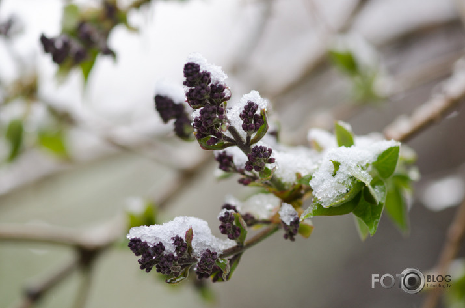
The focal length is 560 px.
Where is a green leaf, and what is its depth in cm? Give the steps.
Location: (331, 210)
Edges: (300, 216), (358, 203)
Apparent span = √((358 - 300)² + (216 - 203)²) = 59 px
Physical span ≈ 2.4 cm
Depth = focal length · physical span / apparent span = 560 · 2.4 / 59 = 22.8 cm
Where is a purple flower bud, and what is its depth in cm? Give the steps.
Location: (259, 158)
Edges: (246, 169), (270, 148)
Apparent span = √((270 - 246)² + (169 - 148)²) = 32 px
Physical span ≈ 1.2 cm
Depth = focal length · physical span / apparent span = 560 · 1.2 / 32 = 21.0 cm
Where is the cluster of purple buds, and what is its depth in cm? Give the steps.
Location: (205, 102)
Edges: (194, 62), (216, 142)
Apparent span = √((216 - 194)² + (142 - 62)²) = 83 px
Physical span ≈ 3.0 cm
Depth = focal length · physical span / apparent span = 560 · 3.0 / 83 = 20.2 cm
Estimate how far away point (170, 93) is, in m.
0.254
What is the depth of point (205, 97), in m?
0.205
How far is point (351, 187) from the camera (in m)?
0.226
